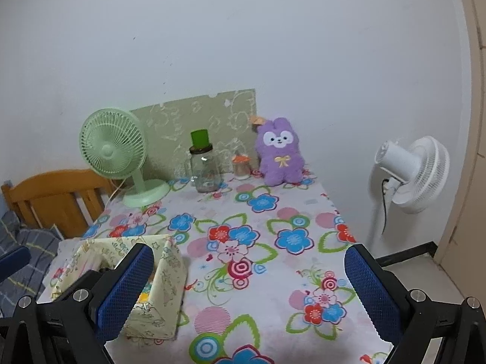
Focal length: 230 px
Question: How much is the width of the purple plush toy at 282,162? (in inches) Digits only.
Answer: 4.8

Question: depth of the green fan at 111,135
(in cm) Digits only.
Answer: 53.7

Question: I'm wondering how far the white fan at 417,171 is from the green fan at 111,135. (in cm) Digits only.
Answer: 95.2

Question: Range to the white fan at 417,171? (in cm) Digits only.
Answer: 62.9

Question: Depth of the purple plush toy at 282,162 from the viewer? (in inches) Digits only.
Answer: 26.7

